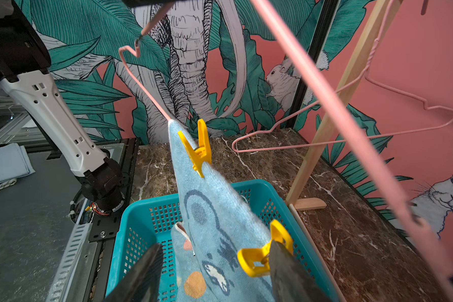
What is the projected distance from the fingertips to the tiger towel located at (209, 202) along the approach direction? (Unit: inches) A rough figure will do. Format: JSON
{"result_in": 3}
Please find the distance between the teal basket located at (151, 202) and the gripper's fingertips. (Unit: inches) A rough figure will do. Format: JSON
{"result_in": 13}
